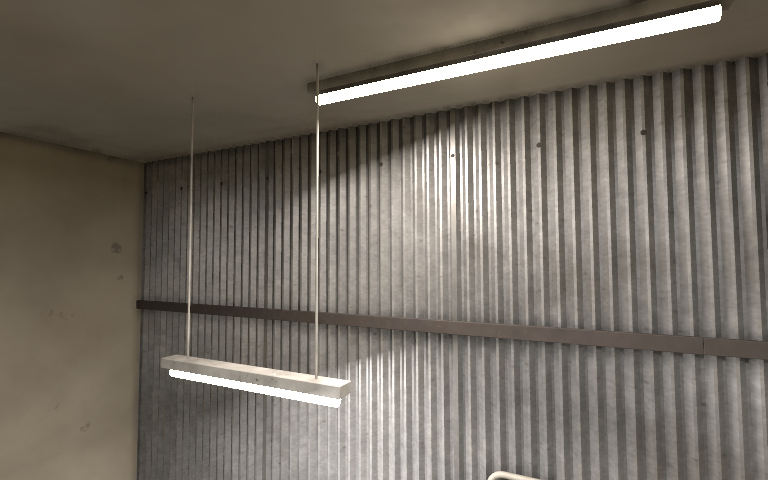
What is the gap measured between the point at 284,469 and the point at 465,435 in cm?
73.0

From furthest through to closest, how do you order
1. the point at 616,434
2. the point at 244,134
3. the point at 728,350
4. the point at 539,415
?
the point at 244,134, the point at 539,415, the point at 616,434, the point at 728,350

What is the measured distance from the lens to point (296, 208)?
154.9 centimetres

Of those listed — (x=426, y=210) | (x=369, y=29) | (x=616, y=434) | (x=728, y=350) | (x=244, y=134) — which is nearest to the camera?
(x=369, y=29)

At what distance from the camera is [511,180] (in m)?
1.190

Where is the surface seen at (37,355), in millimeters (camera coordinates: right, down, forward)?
(-1339, 446, 1575)

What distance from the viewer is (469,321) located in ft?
4.022

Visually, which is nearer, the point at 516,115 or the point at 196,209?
the point at 516,115

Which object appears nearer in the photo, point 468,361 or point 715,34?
point 715,34

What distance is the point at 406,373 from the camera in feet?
4.302

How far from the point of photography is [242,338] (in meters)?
1.633

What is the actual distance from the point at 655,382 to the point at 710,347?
5.86 inches

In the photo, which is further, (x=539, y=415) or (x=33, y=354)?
(x=33, y=354)

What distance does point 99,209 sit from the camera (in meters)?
1.788

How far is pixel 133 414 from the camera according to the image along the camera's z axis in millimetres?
1898

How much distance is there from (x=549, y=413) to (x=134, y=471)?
188.9 centimetres

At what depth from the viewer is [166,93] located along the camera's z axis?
1.156 m

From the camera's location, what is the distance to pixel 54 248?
5.361 feet

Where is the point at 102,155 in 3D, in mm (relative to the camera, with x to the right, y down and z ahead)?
(-1247, -374, 1805)

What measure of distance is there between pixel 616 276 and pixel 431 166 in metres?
0.614

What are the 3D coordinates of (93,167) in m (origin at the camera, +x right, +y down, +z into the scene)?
(-1.262, -0.315, 1.771)

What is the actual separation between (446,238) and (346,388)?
1.875 ft

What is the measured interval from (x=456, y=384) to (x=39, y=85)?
143.9cm
